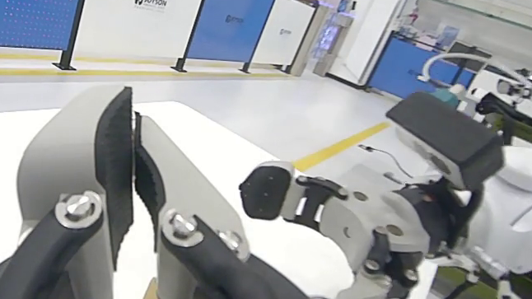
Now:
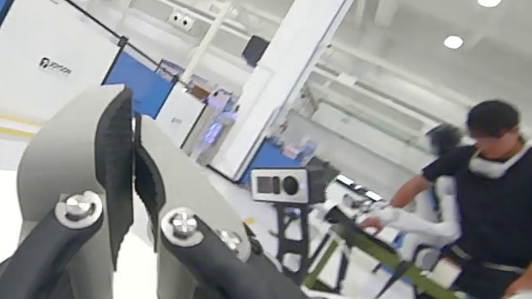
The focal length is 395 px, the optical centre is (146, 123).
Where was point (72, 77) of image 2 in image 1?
[169, 8]
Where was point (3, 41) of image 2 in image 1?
out of view
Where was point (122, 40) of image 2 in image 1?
out of view
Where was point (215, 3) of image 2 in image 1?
out of view
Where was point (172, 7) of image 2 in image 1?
out of view
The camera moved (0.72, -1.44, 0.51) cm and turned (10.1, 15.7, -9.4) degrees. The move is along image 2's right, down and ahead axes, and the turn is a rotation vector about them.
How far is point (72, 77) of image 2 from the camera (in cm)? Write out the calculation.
In image 1: (169, 8)
Lens distortion: small
Without the rotation = (169, 8) rotated by (-10.1, -15.7, 9.4) degrees = (73, 76)
Disparity in x = 73 − 72 = 1 px, too small to triangulate
Estimated depth ≈ 357.5 cm
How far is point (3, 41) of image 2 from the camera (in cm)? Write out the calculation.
In image 1: out of view, so can't triangulate
Estimated depth ≈ 277.8 cm
